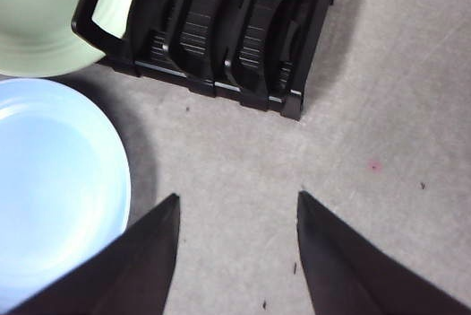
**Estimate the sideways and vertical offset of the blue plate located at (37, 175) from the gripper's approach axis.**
left 16.8 cm / down 10.3 cm

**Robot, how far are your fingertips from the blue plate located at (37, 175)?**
27.7 cm

